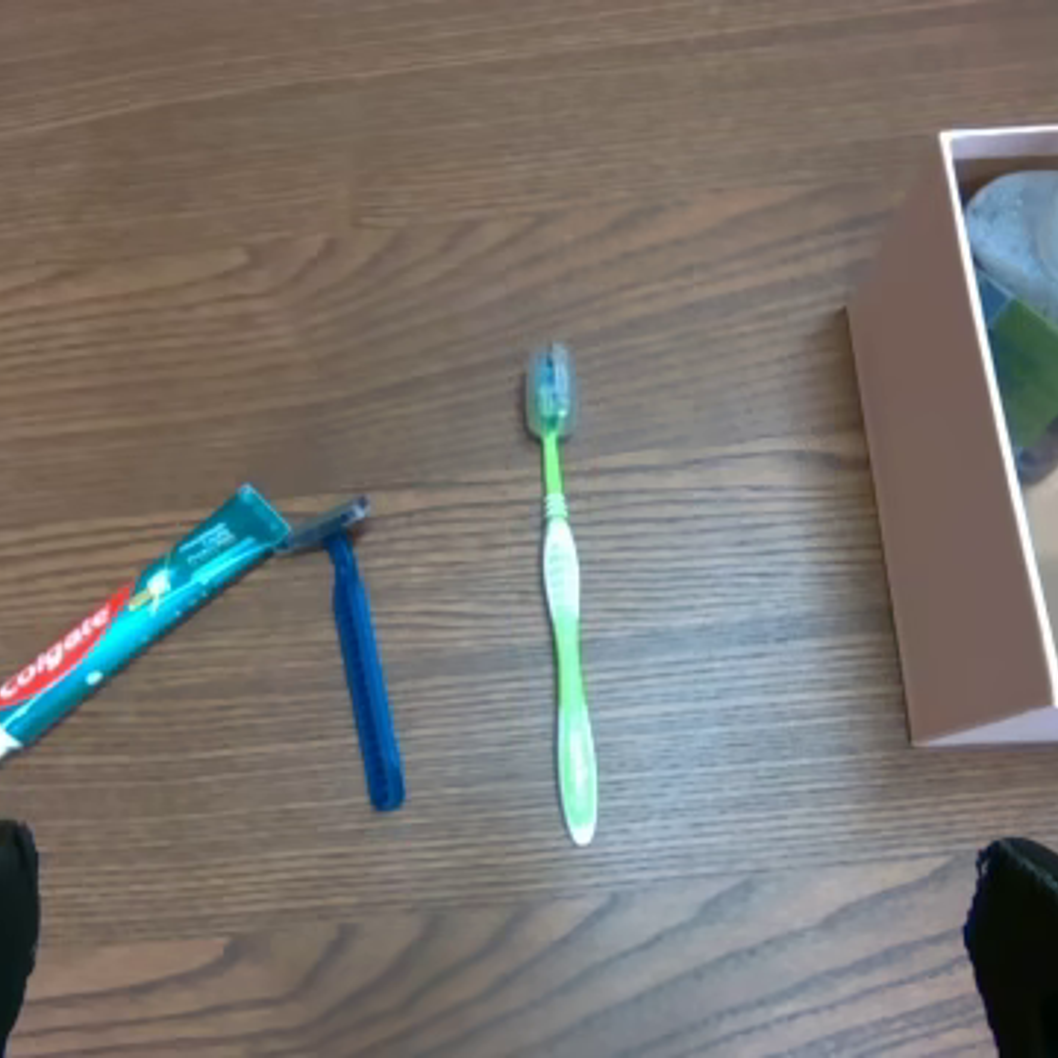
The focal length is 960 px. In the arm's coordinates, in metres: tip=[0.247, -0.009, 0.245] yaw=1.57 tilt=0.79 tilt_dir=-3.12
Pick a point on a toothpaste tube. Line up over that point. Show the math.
Toothpaste tube: at (242, 533)
Where the gripper would land: (521, 868)
Error right in the image ≈ -0.109 m
Error up in the image ≈ 0.122 m
Image right, in the arm's axes = (cos(yaw), sin(yaw)) = (cos(1.57), sin(1.57)) = (0.001, 1.000)
Image up, in the arm's axes = (-sin(yaw), cos(yaw)) = (-1.000, 0.001)
Move = error right × image right + error up × image up = -0.109 × (0.001, 1.000) + 0.122 × (-1.000, 0.001) = (-0.122, -0.109) m
Target = tip + move = (0.247, -0.009) + (-0.122, -0.109) = (0.125, -0.118) m
Length of the move = √((-0.122)² + (-0.109)²) = 0.164 m
Lined up before moving (within 0.02 m)? 0.164 ≥ 0.02, so no
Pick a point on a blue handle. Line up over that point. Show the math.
Blue handle: at (351, 598)
Where the gripper would land: (521, 868)
Error right in the image ≈ -0.065 m
Error up in the image ≈ 0.097 m
Image right, in the arm's axes = (cos(yaw), sin(yaw)) = (cos(1.57), sin(1.57)) = (0.001, 1.000)
Image up, in the arm's axes = (-sin(yaw), cos(yaw)) = (-1.000, 0.001)
Move = error right × image right + error up × image up = -0.065 × (0.001, 1.000) + 0.097 × (-1.000, 0.001) = (-0.097, -0.065) m
Target = tip + move = (0.247, -0.009) + (-0.097, -0.065) = (0.150, -0.074) m
Length of the move = √((-0.097)² + (-0.065)²) = 0.117 m
Lined up before moving (within 0.02 m)? 0.117 ≥ 0.02, so no
